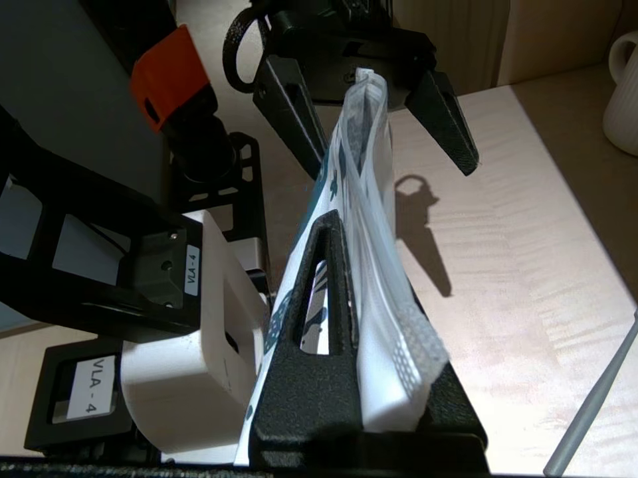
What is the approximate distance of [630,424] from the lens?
32.1 cm

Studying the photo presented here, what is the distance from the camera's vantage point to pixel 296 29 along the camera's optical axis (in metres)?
0.22

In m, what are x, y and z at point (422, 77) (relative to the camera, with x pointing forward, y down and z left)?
(0.276, -0.104, -0.065)

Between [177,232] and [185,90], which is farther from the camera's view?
[185,90]

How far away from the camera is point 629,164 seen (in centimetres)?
43.9

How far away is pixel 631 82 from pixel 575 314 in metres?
0.22

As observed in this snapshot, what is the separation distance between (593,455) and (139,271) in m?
0.35

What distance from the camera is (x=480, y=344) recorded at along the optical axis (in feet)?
1.23

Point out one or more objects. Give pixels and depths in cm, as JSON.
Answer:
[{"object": "toothbrush", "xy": [603, 385], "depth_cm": 33.4}, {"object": "table", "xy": [512, 265], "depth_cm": 40.6}]

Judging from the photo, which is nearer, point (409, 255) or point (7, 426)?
point (409, 255)

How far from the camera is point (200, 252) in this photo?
31.8 cm

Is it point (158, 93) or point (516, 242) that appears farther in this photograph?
point (158, 93)

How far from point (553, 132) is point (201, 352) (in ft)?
1.42

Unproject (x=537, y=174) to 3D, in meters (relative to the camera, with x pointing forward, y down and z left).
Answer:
(0.454, -0.068, -0.227)

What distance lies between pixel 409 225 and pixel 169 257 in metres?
0.25

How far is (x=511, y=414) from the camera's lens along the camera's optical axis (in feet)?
1.11

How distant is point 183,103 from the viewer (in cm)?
55.6

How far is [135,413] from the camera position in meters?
0.34
